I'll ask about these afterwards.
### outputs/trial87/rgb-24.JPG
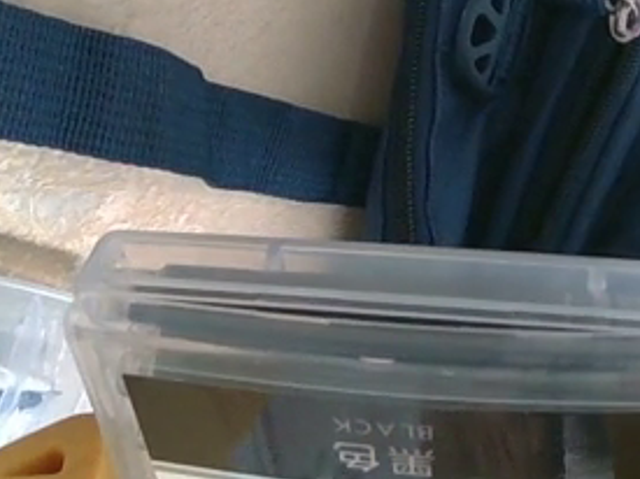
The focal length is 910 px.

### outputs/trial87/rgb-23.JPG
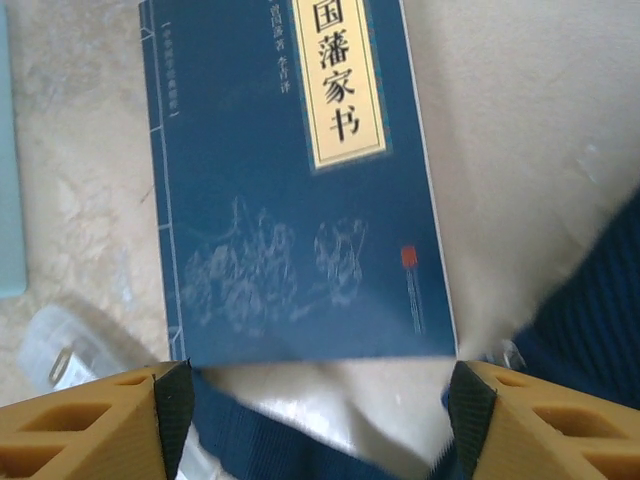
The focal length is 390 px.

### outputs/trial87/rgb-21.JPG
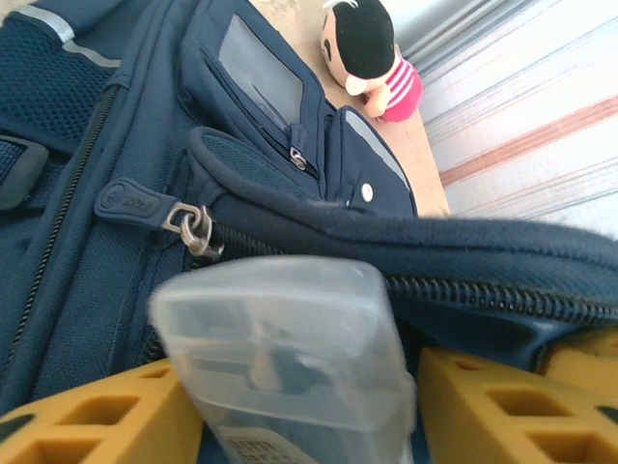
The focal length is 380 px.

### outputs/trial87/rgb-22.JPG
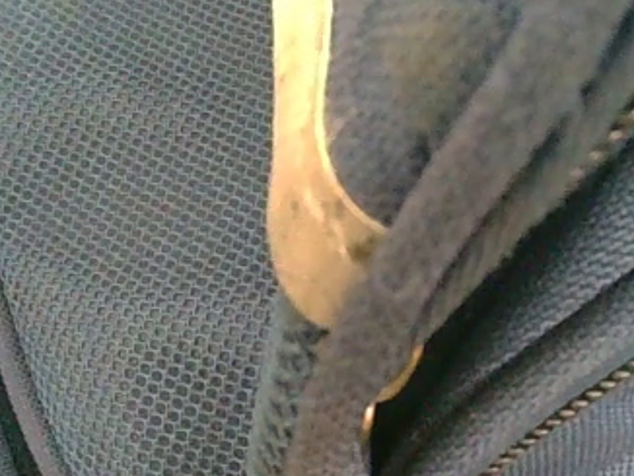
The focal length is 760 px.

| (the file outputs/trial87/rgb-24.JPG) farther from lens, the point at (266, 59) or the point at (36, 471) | the point at (266, 59) |
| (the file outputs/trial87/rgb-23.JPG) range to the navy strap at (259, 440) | 5.4 inches |
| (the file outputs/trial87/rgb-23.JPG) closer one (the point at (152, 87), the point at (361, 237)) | the point at (361, 237) |
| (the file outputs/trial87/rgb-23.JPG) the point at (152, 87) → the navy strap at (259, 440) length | 6.7 inches |
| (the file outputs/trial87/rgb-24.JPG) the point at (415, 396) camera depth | 3.1 inches |
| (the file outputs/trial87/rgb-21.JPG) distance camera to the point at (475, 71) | 26.7 inches |
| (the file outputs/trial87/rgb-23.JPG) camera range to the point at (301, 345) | 6.3 inches |
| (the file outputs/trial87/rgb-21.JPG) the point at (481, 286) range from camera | 2.7 inches |
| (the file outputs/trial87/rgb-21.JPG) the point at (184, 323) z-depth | 2.6 inches |
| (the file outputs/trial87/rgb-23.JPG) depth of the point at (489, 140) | 5.8 inches |
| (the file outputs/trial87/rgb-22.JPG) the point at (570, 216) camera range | 2.5 inches |
